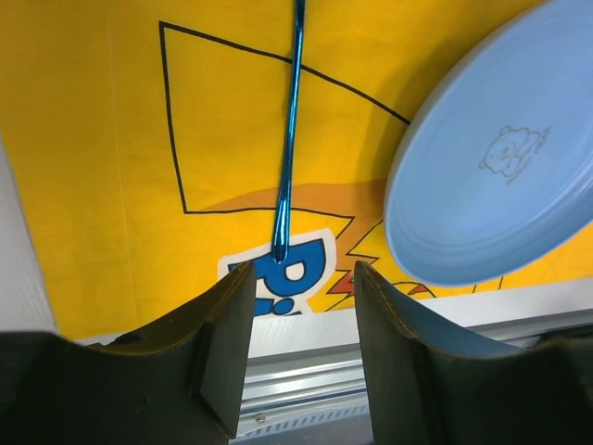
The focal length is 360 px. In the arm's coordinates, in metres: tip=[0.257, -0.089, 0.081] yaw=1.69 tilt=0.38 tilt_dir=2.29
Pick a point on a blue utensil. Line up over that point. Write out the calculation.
Blue utensil: pixel (283, 208)
Going straight down, the gripper lands at: (267, 188)
Offset right in the image: about 0.008 m
Offset up in the image: about -0.015 m
Image right, in the arm's axes = (cos(yaw), sin(yaw)) = (cos(1.69), sin(1.69)) = (-0.119, 0.993)
Image up, in the arm's axes = (-sin(yaw), cos(yaw)) = (-0.993, -0.119)
Move = offset right * image right + offset up * image up = 0.008 * (-0.119, 0.993) + (-0.015) * (-0.993, -0.119) = (0.014, 0.010) m
Target = tip + move = (0.257, -0.089) + (0.014, 0.010) = (0.271, -0.079) m
Distance to move = sqrt(0.014^2 + 0.010^2) = 0.017 m
Lined up before the move (within 0.02 m)? 0.017 < 0.02, so yes
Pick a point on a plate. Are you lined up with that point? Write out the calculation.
Plate: pixel (491, 176)
Going straight down, the gripper lands at: (267, 188)
Offset right in the image: about 0.152 m
Offset up in the image: about -0.018 m (measured in the arm's xy plane; from this camera angle, the point appears above the landing spot)
Image right, in the arm's axes = (cos(yaw), sin(yaw)) = (cos(1.69), sin(1.69)) = (-0.119, 0.993)
Image up, in the arm's axes = (-sin(yaw), cos(yaw)) = (-0.993, -0.119)
Move = offset right * image right + offset up * image up = 0.152 * (-0.119, 0.993) + (-0.018) * (-0.993, -0.119) = (0.000, 0.153) m
Target = tip + move = (0.257, -0.089) + (0.000, 0.153) = (0.257, 0.064) m
Distance to move = sqrt(0.000^2 + 0.153^2) = 0.153 m
Lined up (within 0.02 m)? 0.153 >= 0.02, so no
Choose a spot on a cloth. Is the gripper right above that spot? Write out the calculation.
Cloth: pixel (143, 110)
Going straight down, the gripper lands at: (267, 188)
Offset right in the image: about -0.051 m
Offset up in the image: about 0.051 m
Image right, in the arm's axes = (cos(yaw), sin(yaw)) = (cos(1.69), sin(1.69)) = (-0.119, 0.993)
Image up, in the arm's axes = (-sin(yaw), cos(yaw)) = (-0.993, -0.119)
Move = offset right * image right + offset up * image up = -0.051 * (-0.119, 0.993) + 0.051 * (-0.993, -0.119) = (-0.045, -0.057) m
Target = tip + move = (0.257, -0.089) + (-0.045, -0.057) = (0.212, -0.146) m
Distance to move = sqrt((-0.045)^2 + (-0.057)^2) = 0.073 m
Lined up (within 0.02 m)? 0.073 >= 0.02, so no
